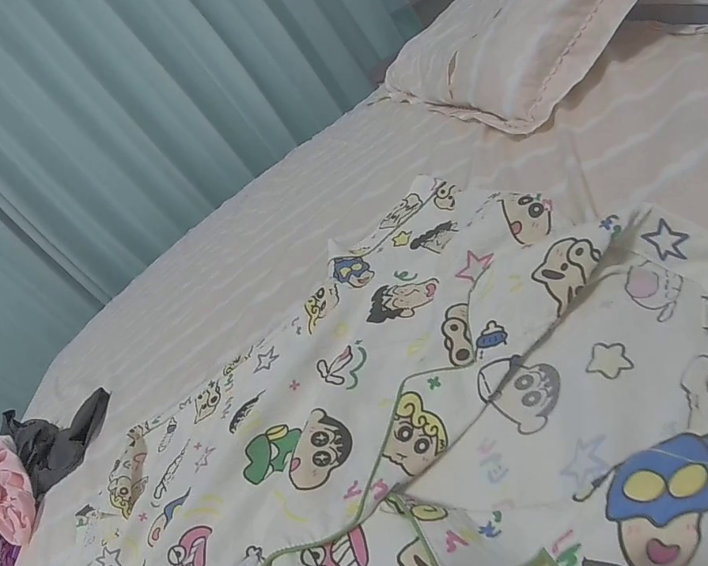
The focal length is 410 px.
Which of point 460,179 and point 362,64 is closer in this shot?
point 460,179

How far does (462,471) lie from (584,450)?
0.212ft

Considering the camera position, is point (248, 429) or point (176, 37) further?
point (176, 37)

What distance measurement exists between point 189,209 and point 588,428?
64.18 inches

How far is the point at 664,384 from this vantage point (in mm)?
148

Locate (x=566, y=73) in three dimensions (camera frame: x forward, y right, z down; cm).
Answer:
(44.7, 24.9, -26.4)

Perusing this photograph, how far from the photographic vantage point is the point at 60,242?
1493mm

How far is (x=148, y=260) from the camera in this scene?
63.30 inches

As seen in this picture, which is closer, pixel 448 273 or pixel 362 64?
pixel 448 273

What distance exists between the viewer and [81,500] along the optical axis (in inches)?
16.23

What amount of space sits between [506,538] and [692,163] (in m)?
0.31

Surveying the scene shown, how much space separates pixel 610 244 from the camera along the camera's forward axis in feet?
0.71

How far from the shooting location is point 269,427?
0.29m

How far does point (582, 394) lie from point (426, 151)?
1.468 feet

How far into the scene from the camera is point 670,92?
1.149ft

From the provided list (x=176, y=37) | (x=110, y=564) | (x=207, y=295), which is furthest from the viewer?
(x=176, y=37)

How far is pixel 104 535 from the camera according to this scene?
31.7 centimetres

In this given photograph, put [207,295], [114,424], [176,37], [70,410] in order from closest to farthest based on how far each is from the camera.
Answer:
[114,424], [207,295], [70,410], [176,37]

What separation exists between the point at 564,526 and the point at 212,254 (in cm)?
83.9

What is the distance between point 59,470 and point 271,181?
820 millimetres

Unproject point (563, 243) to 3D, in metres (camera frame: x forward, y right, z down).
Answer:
(0.223, 0.121, -0.026)

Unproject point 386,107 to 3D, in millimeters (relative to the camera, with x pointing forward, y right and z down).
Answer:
(934, 71, -408)

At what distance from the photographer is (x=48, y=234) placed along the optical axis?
1469mm
